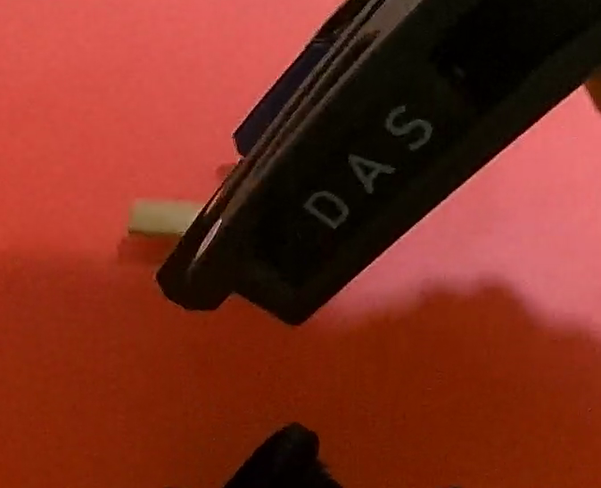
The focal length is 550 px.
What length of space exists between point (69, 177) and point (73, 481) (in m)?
0.11

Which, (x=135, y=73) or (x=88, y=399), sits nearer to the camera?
(x=88, y=399)

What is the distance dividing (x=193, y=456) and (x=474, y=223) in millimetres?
124

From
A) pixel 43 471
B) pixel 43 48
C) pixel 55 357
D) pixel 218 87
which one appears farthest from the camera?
pixel 43 48

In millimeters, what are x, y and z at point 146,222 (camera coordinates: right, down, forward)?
(-47, -8, 166)

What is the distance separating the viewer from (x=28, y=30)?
262 millimetres

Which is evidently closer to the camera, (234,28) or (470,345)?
(470,345)

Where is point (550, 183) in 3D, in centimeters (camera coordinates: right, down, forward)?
(10.2, -2.9, 21.1)

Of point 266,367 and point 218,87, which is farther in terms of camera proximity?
point 218,87

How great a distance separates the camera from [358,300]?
0.16 metres

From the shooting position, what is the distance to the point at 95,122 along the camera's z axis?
0.685 ft

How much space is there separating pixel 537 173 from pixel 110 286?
0.17 metres

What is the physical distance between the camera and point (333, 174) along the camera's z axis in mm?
83

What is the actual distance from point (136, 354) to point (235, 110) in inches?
4.44

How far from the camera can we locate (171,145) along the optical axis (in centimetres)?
20.1

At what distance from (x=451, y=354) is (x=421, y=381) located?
14 millimetres

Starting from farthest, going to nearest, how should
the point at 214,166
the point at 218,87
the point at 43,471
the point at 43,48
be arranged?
the point at 43,48 → the point at 218,87 → the point at 214,166 → the point at 43,471

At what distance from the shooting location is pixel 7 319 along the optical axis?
0.488 ft

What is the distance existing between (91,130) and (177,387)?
4.67 inches

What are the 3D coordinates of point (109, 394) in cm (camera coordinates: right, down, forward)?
(-5.2, 3.9, 13.7)

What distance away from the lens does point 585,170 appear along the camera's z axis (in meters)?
0.22

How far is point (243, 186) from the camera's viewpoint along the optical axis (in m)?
0.09

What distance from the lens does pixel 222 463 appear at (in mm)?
128
